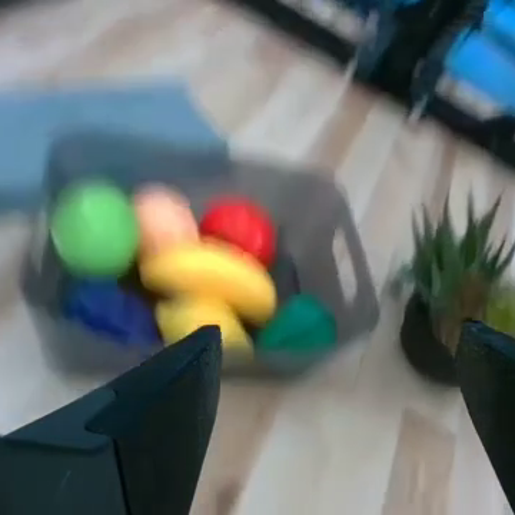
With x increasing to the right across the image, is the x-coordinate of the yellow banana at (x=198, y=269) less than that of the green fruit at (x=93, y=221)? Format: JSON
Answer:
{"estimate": "no"}
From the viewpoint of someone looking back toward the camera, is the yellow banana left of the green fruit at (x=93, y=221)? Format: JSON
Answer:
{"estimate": "yes"}
